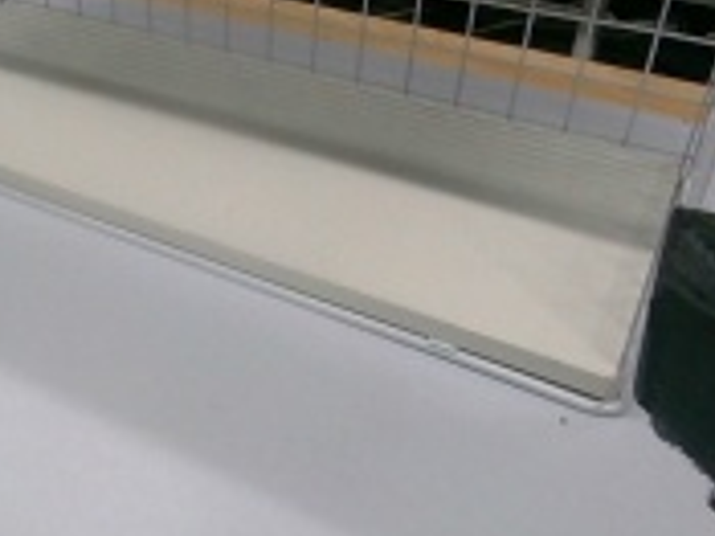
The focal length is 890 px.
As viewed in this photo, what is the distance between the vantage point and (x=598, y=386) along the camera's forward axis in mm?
310

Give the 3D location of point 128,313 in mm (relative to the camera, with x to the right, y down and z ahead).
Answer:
(-85, 17, 322)

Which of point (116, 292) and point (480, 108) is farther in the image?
point (480, 108)

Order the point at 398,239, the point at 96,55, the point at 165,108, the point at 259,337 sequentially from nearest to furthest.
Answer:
the point at 259,337 < the point at 398,239 < the point at 165,108 < the point at 96,55

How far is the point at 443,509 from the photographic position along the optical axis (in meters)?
0.271

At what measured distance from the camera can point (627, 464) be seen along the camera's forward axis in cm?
29.4

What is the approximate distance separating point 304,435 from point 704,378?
0.210 meters

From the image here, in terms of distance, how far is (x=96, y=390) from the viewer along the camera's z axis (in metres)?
0.289

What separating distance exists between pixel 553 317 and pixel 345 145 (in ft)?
0.426

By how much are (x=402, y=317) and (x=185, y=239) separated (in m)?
0.090

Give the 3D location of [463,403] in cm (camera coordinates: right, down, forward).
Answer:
(3.3, 4.4, 30.6)

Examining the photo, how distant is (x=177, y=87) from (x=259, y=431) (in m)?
0.218

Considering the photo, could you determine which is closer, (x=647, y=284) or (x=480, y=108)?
(x=647, y=284)

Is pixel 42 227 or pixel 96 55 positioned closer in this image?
pixel 42 227

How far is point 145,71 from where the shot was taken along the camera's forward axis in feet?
1.475

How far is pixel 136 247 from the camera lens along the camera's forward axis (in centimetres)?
35.4

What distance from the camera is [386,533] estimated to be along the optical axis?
261mm

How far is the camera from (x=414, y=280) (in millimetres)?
334

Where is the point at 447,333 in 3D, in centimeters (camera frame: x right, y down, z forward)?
(3.0, 2.2, 32.2)

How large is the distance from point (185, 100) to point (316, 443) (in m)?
0.212

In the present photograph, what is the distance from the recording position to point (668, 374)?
92 mm

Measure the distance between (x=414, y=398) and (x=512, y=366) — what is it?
3.7 cm

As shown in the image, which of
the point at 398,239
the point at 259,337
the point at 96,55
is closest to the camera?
the point at 259,337
